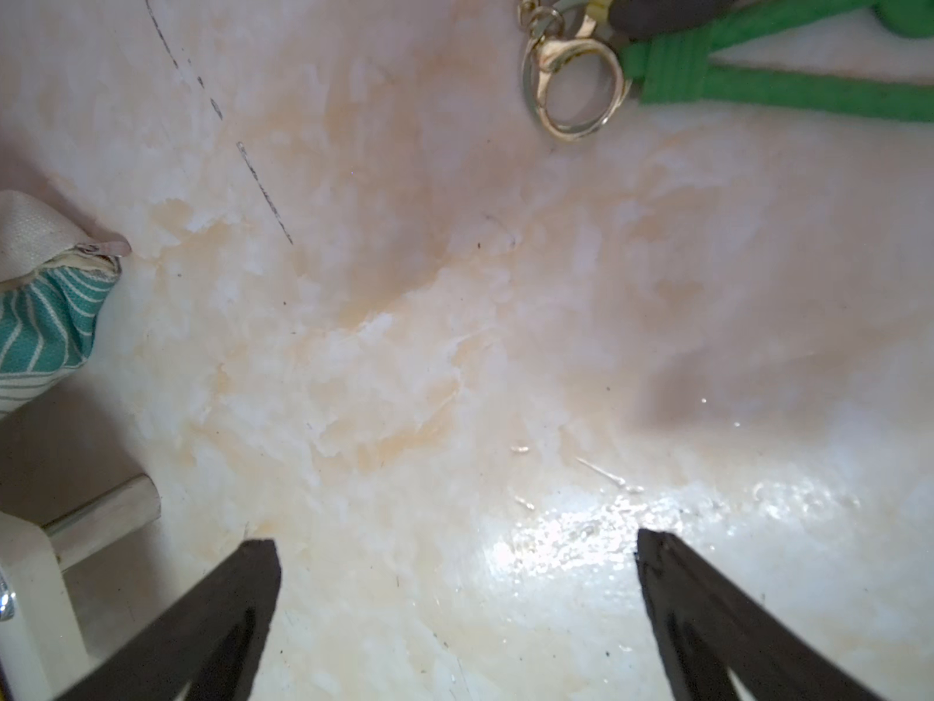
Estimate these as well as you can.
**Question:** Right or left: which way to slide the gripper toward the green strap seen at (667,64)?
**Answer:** right

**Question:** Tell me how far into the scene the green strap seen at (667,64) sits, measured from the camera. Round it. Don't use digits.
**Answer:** ten centimetres

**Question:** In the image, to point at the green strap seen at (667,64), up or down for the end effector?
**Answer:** up

